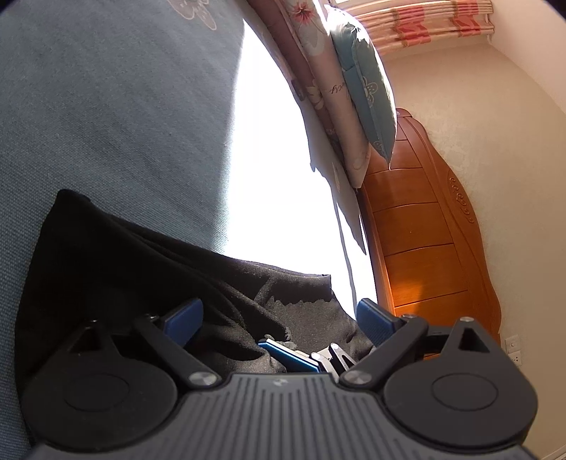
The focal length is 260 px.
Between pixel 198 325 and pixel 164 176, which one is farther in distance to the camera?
pixel 164 176

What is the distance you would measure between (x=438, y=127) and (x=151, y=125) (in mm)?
1999

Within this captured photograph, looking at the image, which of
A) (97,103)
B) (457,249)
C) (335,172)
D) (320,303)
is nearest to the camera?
(97,103)

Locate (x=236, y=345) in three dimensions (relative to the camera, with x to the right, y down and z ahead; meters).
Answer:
(-0.027, 0.066, 0.154)

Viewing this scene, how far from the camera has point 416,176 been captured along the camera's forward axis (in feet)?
4.518

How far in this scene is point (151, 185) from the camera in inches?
5.77

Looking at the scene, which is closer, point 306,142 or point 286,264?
point 286,264

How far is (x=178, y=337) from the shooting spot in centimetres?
10.7

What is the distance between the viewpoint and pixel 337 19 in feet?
2.297

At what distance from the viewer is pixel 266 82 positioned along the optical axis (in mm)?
441

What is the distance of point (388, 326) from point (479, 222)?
1.557m

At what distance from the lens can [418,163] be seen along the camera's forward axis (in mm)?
1423

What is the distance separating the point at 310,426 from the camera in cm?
4.6

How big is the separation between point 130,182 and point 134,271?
0.055m

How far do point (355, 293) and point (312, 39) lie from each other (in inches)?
31.85

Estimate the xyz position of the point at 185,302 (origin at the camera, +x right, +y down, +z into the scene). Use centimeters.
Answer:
(-4.9, 3.2, 12.8)

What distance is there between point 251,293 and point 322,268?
0.251 metres

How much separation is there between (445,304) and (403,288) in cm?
22.5

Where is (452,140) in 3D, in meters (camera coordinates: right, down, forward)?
(1.204, -0.691, 1.457)

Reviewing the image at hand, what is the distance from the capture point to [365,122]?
39.91 inches

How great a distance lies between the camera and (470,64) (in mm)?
1588

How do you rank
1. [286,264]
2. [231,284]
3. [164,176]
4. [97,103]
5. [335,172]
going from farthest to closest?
[335,172] > [286,264] > [231,284] > [164,176] > [97,103]
